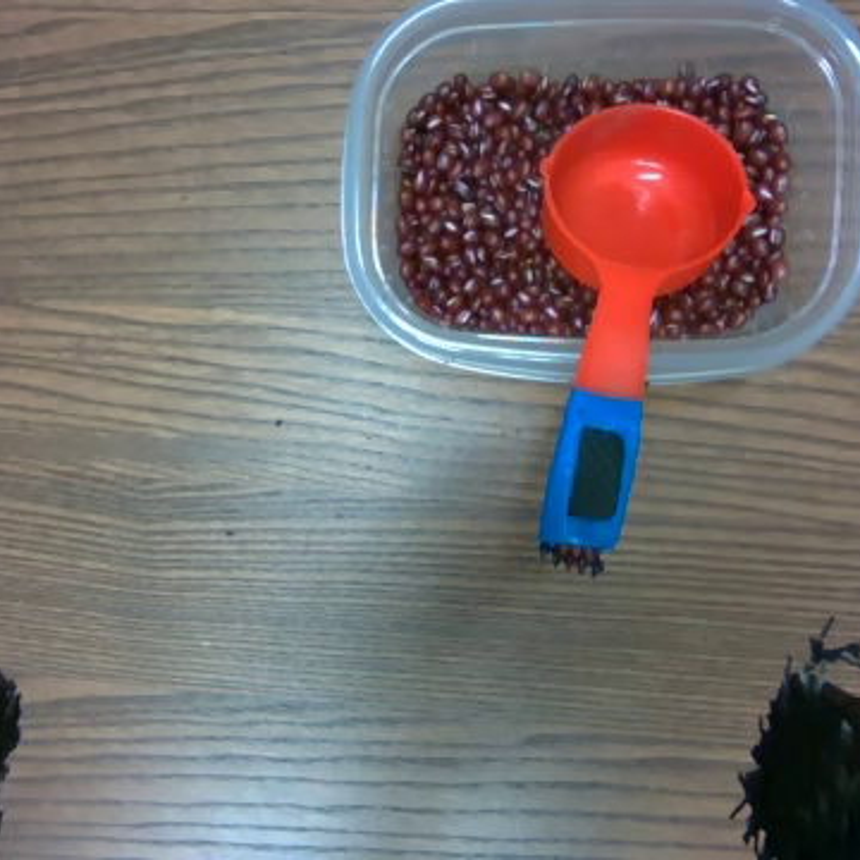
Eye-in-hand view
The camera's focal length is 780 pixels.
nearer the camera? the blue handle or the orange-red scoop
Answer: The blue handle
What is the true length of the blue handle, not its size in pixels?
Answer: Approx. 4.3cm
What's the actual width across the blue handle?
Answer: Approx. 2.2cm
